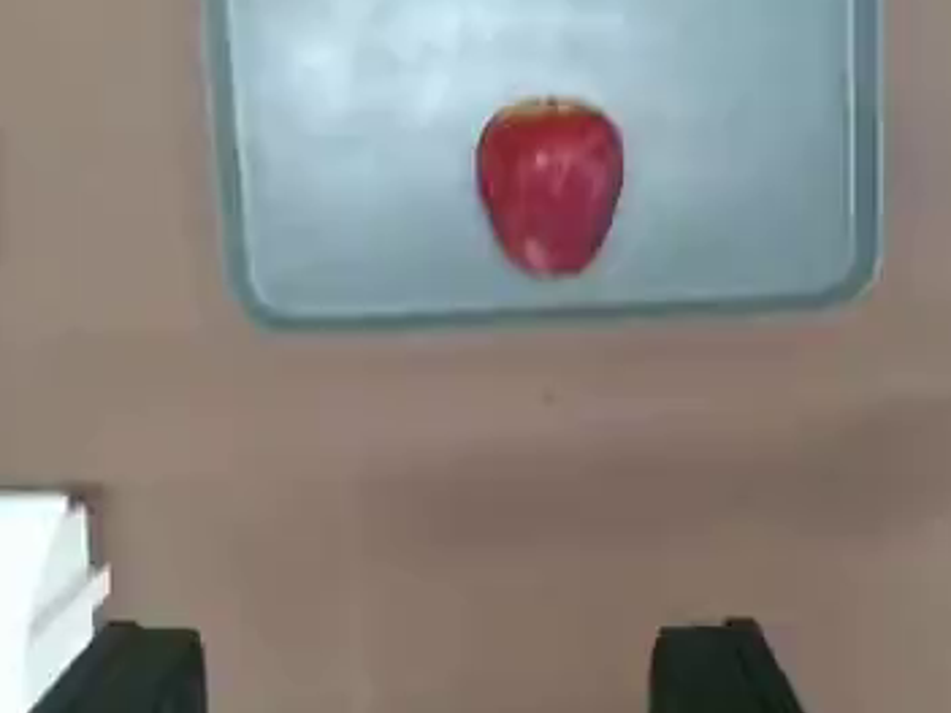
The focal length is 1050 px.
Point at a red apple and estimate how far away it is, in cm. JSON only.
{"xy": [551, 164], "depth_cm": 48.8}
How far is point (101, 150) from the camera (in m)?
0.565
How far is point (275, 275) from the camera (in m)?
0.572
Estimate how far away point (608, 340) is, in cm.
57.5
